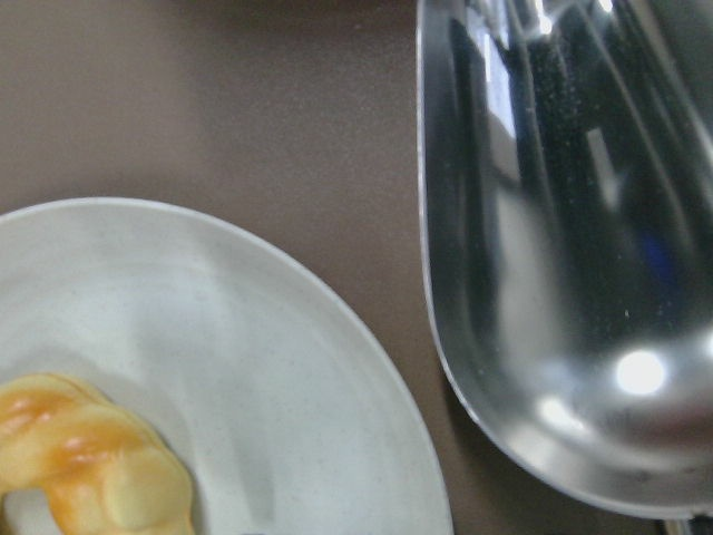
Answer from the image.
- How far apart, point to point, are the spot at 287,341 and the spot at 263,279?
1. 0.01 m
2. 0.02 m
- 2
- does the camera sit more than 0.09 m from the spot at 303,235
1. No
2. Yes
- 2
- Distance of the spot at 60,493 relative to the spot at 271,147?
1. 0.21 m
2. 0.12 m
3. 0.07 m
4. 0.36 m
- 2
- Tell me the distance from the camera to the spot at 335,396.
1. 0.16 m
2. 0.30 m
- 1
